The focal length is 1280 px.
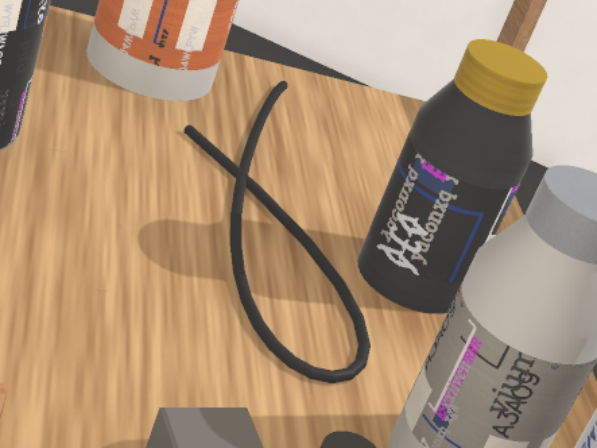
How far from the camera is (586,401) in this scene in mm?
459

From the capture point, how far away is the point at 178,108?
21.48 inches

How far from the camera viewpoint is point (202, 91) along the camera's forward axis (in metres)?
0.56

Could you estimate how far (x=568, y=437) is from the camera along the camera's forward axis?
43.7 cm

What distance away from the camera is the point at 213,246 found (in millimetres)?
467

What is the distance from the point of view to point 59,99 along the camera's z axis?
52.0cm

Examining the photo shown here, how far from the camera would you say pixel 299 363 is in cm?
41.8

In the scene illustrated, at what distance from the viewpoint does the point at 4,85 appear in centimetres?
44.9

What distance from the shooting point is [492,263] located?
14.18 inches
